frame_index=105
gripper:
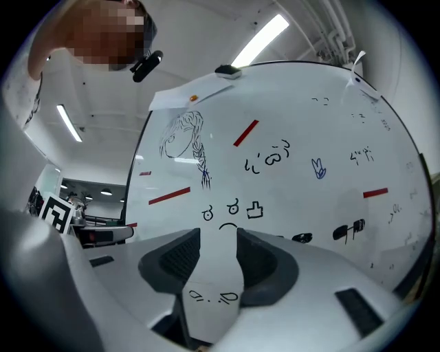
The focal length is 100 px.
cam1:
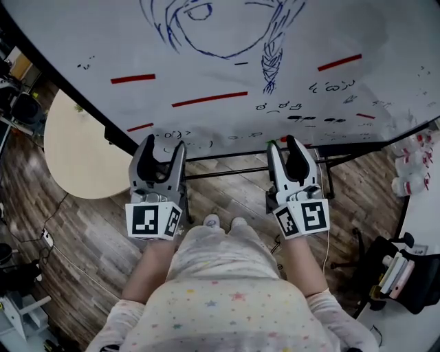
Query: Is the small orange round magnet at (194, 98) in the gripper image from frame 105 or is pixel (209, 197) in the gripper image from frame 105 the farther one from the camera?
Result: The small orange round magnet at (194, 98) in the gripper image from frame 105.
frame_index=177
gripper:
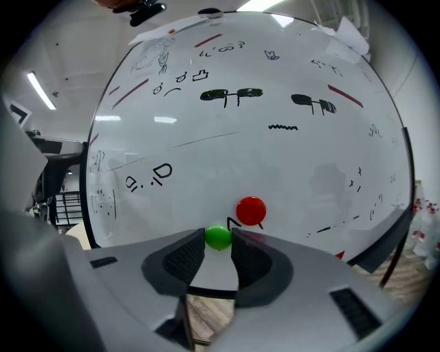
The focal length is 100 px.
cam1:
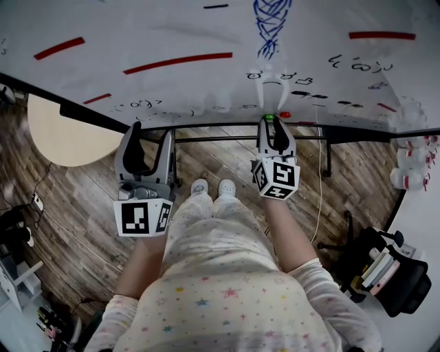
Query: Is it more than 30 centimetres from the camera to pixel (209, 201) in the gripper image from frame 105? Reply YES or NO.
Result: NO.
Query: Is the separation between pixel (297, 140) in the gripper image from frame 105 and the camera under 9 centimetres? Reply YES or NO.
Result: NO.
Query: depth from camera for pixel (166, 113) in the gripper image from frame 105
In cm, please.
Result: 35.4 centimetres.
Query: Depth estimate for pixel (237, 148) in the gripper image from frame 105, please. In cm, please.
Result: 19.7 centimetres.
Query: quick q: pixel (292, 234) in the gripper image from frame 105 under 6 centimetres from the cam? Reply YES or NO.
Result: NO.
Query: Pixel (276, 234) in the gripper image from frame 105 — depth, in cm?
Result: 12.9 centimetres.
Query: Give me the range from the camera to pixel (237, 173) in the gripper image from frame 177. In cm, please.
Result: 10.5 centimetres.
